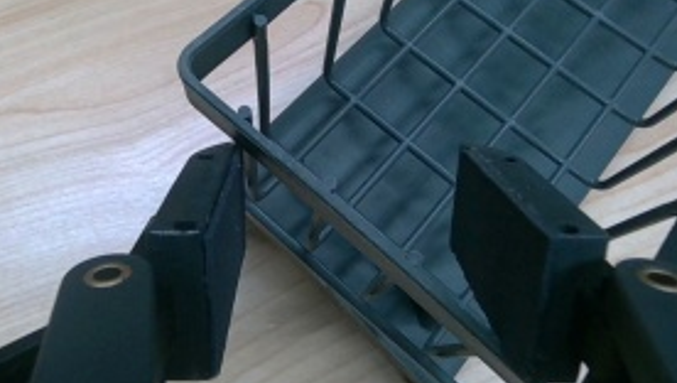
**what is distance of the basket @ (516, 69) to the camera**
Roughly 7.9 in.

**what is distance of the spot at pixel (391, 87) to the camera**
Roughly 7.5 in.

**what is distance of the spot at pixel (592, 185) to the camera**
Roughly 7.5 in.

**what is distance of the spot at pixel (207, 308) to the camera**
Roughly 2.9 in.

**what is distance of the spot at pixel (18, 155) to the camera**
Roughly 7.6 in.

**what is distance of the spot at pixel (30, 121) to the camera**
Roughly 7.8 in.

